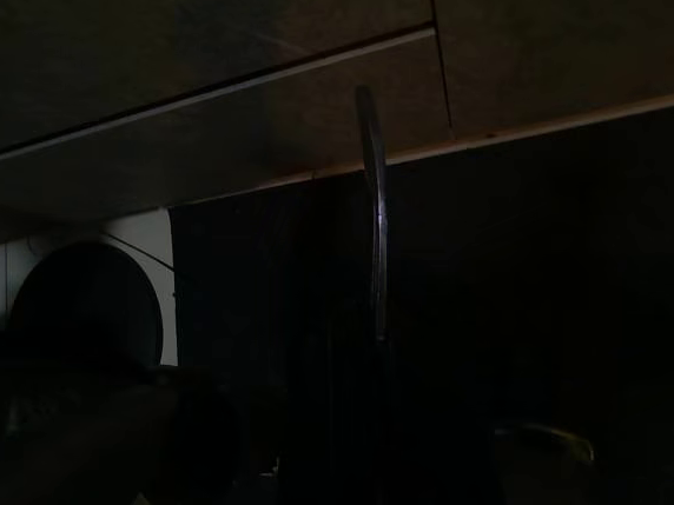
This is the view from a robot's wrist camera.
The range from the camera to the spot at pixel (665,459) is 533mm.
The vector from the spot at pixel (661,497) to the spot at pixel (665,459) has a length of 40mm.
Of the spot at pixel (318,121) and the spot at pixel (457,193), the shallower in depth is the spot at pixel (318,121).
